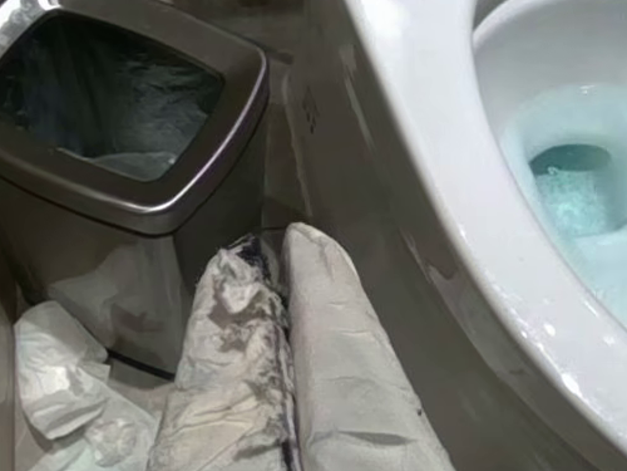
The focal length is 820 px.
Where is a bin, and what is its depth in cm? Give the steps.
Pixel: (97, 102)
Edge pixels: (20, 286), (179, 10)
Span in the image = sqrt((179 - 20)^2 + (286 - 10)^2) = 319 px
Real span: about 28.8 cm
Depth = focal length * real span / span in the image = 820 * 28.8 / 319 = 74.0 cm
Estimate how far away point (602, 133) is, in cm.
61.8
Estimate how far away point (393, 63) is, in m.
0.447
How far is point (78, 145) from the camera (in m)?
0.757
